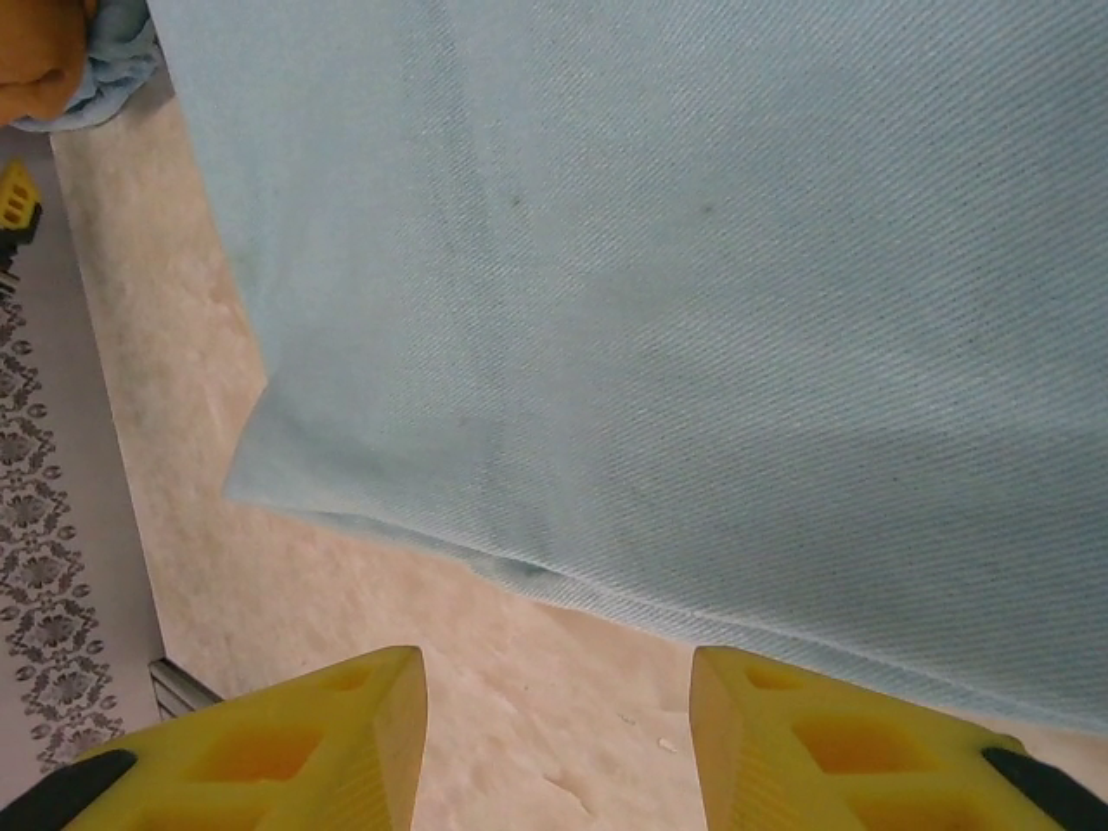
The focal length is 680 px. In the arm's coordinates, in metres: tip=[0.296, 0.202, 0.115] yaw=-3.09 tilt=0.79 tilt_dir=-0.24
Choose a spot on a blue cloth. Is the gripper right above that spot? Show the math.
Blue cloth: at (125, 56)
Going straight down, the gripper lands at: (788, 534)
Gap right in the image ≈ -0.370 m
Gap up in the image ≈ 0.157 m
Image right, in the arm's axes = (cos(yaw), sin(yaw)) = (cos(-3.09), sin(-3.09)) = (-0.999, -0.052)
Image up, in the arm's axes = (-sin(yaw), cos(yaw)) = (0.052, -0.999)
Move = gap right × image right + gap up × image up = -0.370 × (-0.999, -0.052) + 0.157 × (0.052, -0.999) = (0.378, -0.138) m
Target = tip + move = (0.296, 0.202) + (0.378, -0.138) = (0.674, 0.064) m
Length of the move = √(0.378² + (-0.138)²) = 0.402 m
Lined up (within 0.02 m)? 0.402 ≥ 0.02, so no
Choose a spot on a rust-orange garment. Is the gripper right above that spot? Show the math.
Rust-orange garment: at (40, 30)
Going straight down, the gripper lands at: (788, 534)
Gap right in the image ≈ -0.361 m
Gap up in the image ≈ 0.159 m
Image right, in the arm's axes = (cos(yaw), sin(yaw)) = (cos(-3.09), sin(-3.09)) = (-0.999, -0.052)
Image up, in the arm's axes = (-sin(yaw), cos(yaw)) = (0.052, -0.999)
Move = gap right × image right + gap up × image up = -0.361 × (-0.999, -0.052) + 0.159 × (0.052, -0.999) = (0.369, -0.140) m
Target = tip + move = (0.296, 0.202) + (0.369, -0.140) = (0.665, 0.062) m
Length of the move = √(0.369² + (-0.140)²) = 0.395 m
Lined up (within 0.02 m)? 0.395 ≥ 0.02, so no
